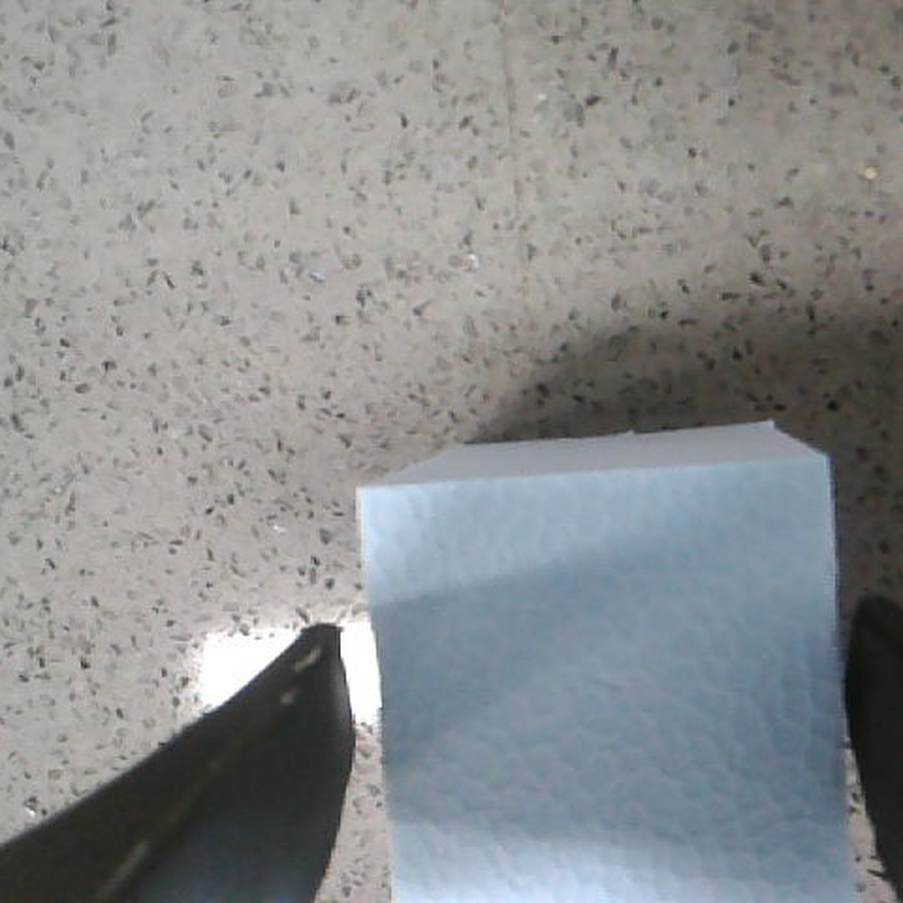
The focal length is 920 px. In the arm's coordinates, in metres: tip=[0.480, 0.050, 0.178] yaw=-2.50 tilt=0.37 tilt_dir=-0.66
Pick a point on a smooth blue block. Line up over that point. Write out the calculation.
Smooth blue block: at (602, 612)
Where the gripper would land: (615, 680)
Offset right in the picture ≈ -0.001 m
Offset up in the picture ≈ 0.008 m
Picture right, in the arm's axes = (cos(yaw), sin(yaw)) = (cos(-2.50), sin(-2.50)) = (-0.801, -0.598)
Picture up, in the arm's axes = (-sin(yaw), cos(yaw)) = (0.598, -0.801)
Move = offset right × picture right + offset up × picture up = -0.001 × (-0.801, -0.598) + 0.008 × (0.598, -0.801) = (0.006, -0.006) m
Goal = tip + move = (0.480, 0.050) + (0.006, -0.006) = (0.486, 0.044) m
Distance to move = √(0.006² + (-0.006)²) = 0.008 m
Lined up before moving (within 0.02 m)? 0.008 < 0.02, so yes
